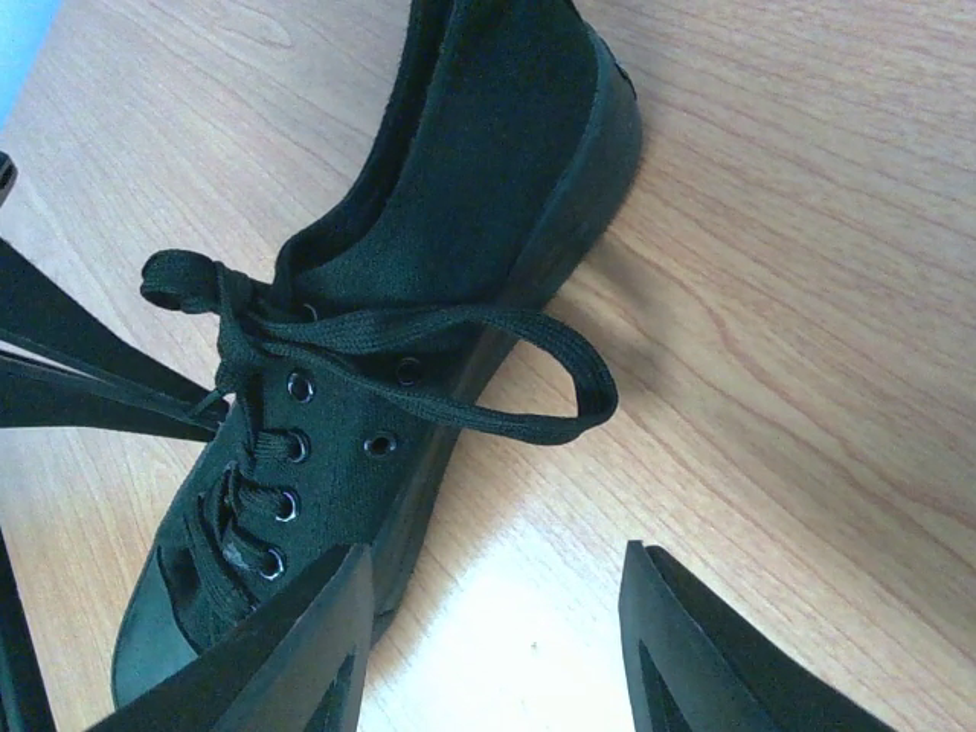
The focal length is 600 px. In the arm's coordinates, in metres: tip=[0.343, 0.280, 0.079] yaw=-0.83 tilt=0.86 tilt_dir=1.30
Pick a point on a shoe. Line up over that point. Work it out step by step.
Shoe: pixel (360, 359)
Going straight down, the gripper lands at: (640, 554)
Error right in the image ~ -0.047 m
Error up in the image ~ 0.046 m
Image right, in the arm's axes = (cos(yaw), sin(yaw)) = (cos(-0.83), sin(-0.83)) = (0.675, -0.738)
Image up, in the arm's axes = (-sin(yaw), cos(yaw)) = (0.738, 0.675)
Move = error right * image right + error up * image up = -0.047 * (0.675, -0.738) + 0.046 * (0.738, 0.675) = (0.002, 0.066) m
Target = tip + move = (0.343, 0.280) + (0.002, 0.066) = (0.345, 0.346) m
Distance to move = sqrt(0.002**2 + 0.066**2) = 0.066 m
Already lined up (within 0.02 m)? 0.066 >= 0.02, so no
